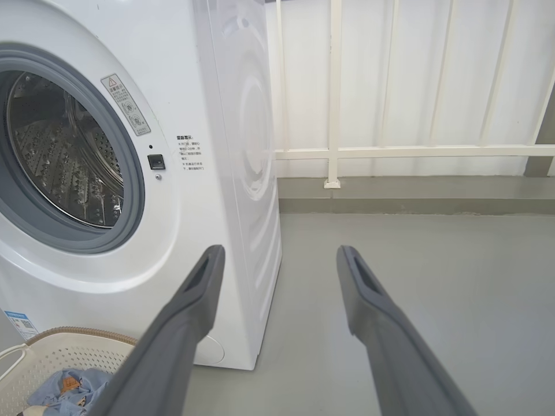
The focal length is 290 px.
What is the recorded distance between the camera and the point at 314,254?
3.147ft

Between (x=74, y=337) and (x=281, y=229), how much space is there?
730 mm

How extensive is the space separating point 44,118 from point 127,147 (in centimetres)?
39.9

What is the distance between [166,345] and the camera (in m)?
0.067

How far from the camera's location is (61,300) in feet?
1.814

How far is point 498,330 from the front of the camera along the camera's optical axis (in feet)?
2.105

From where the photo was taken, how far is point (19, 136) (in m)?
0.532

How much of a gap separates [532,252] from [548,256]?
0.040 metres

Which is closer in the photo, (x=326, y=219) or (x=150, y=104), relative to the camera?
(x=150, y=104)

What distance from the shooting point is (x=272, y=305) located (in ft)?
2.503

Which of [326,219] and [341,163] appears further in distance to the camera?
[341,163]

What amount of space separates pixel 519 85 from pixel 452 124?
254 millimetres

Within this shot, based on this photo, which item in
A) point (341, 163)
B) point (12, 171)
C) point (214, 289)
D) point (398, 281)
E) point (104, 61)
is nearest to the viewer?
point (214, 289)

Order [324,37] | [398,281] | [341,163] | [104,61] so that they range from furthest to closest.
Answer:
[341,163] → [324,37] → [398,281] → [104,61]

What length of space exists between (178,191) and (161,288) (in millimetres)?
195

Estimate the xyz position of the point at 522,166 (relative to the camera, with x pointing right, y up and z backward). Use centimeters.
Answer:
(106.6, 17.9, -124.8)

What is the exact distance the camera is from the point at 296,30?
106.5 centimetres

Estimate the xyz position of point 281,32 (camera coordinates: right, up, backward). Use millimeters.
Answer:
(16, 651, -1057)

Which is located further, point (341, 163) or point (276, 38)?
point (341, 163)

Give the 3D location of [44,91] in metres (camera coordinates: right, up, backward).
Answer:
(-0.495, 0.249, -0.585)

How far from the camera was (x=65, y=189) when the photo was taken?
0.611 metres

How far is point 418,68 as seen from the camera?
41.76 inches

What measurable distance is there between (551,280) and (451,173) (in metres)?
0.649
